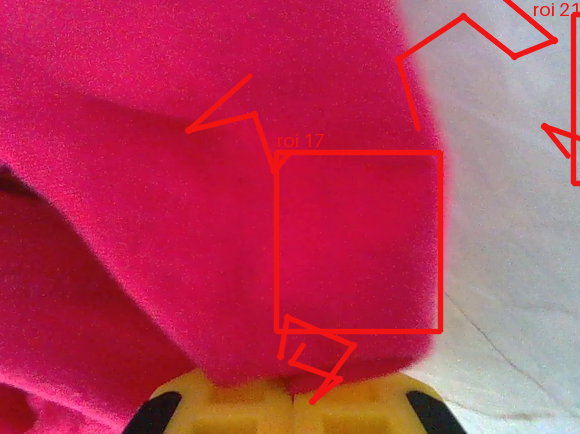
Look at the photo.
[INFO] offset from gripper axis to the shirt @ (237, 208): 1.1 cm to the left, 4.4 cm up
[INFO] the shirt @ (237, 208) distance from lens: 6.9 cm
